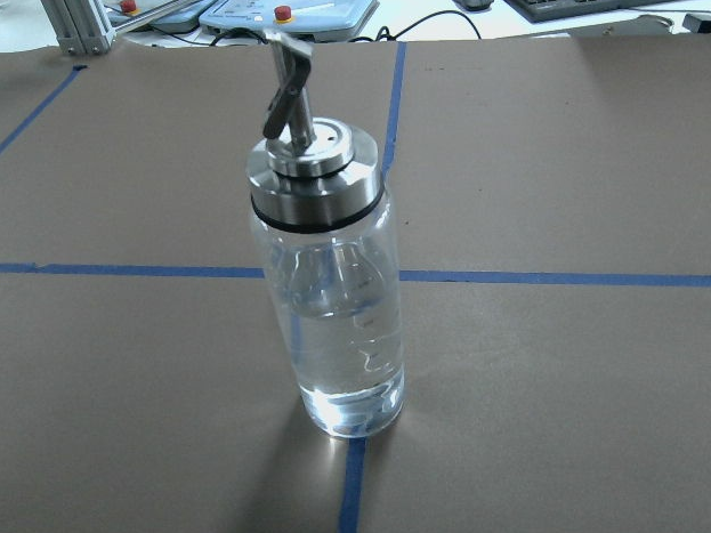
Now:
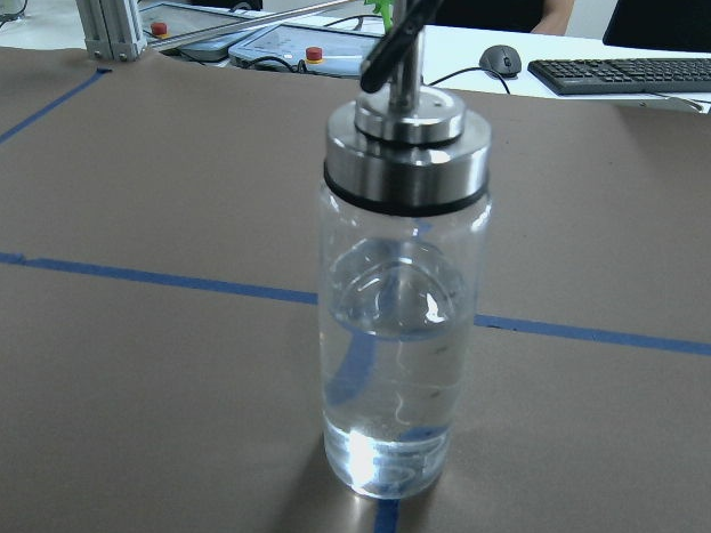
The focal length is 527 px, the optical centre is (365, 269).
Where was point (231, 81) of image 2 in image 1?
[202, 62]
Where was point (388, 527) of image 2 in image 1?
[358, 459]
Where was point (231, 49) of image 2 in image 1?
[201, 18]
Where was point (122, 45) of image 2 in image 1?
[93, 38]
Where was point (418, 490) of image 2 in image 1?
[381, 427]
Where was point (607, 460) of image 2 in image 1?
[541, 387]
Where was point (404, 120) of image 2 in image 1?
[304, 159]
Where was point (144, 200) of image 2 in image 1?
[133, 197]
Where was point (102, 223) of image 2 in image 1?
[99, 224]
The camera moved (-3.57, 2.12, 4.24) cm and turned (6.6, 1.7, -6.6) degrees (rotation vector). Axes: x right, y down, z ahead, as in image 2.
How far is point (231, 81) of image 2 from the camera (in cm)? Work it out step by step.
In image 1: (202, 62)
Lens distortion: small
Without the rotation = (202, 62) rotated by (-6.6, -1.7, 6.6) degrees = (212, 110)
Disparity in y = 110 - 81 = 29 px
Pixels from centre = 110 - 269 = -159 px
Depth = (focal length * move down - pixels from centre * move ahead) / disparity = (527 * 2.12 - (-159) * 4.24) / 29 = (1117.24 - (-674.16)) / 29 = 1791.4 / 29 = 61.8 cm
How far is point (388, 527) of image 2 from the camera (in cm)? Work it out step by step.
In image 1: (358, 459)
Lens distortion: small
Without the rotation = (358, 459) rotated by (-6.6, -1.7, 6.6) degrees = (315, 528)
Disparity in x = 315 - 388 = -73 px
Pixels from centre = 315 - 365 = -50 px
Depth = (focal length * move right - pixels from centre * move ahead) / disparity = (527 * (-3.57) - (-50) * 4.24) / (-73) = (-1881.39 - (-212)) / (-73) = -1669.39 / (-73) = 22.9 cm
